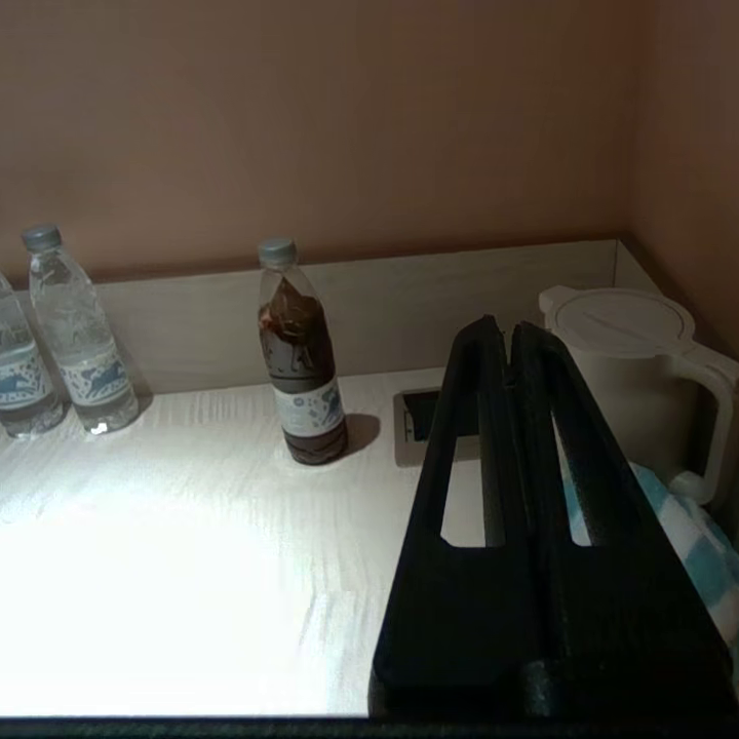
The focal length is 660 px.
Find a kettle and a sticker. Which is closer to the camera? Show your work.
Kettle: at (624, 329), depth ≈ 50.8 cm
Sticker: at (309, 412), depth ≈ 64.6 cm
Compare the depths: 50.8 < 64.6
Closer to the camera: kettle
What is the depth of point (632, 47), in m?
0.652
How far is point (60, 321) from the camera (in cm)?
67.7
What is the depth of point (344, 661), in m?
0.494
